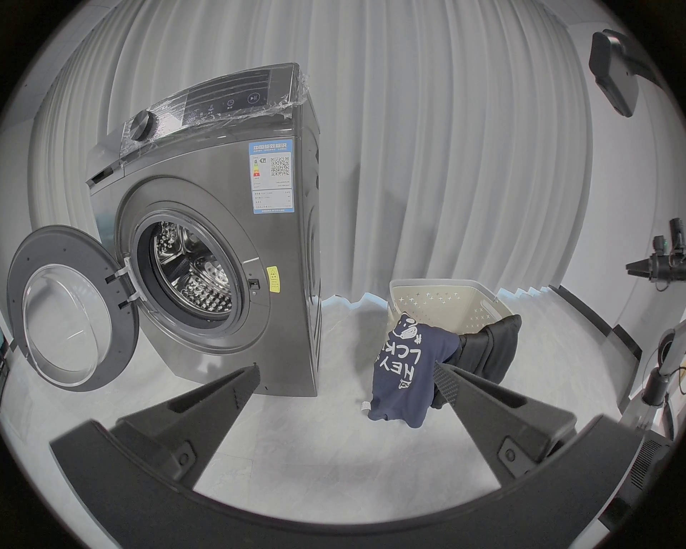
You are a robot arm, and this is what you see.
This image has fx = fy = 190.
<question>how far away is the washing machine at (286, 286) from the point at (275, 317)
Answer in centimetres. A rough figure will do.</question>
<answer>about 9 centimeters</answer>
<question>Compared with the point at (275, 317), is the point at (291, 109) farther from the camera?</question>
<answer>no</answer>
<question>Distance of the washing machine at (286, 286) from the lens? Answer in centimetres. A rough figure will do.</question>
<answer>about 34 centimeters</answer>
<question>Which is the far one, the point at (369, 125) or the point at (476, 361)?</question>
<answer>the point at (369, 125)</answer>
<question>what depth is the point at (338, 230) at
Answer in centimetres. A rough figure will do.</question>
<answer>about 91 centimeters</answer>
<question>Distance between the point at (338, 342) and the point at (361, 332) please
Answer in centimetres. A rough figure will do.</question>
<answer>about 13 centimeters</answer>
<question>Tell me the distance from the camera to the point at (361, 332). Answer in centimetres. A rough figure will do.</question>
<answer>about 87 centimeters</answer>
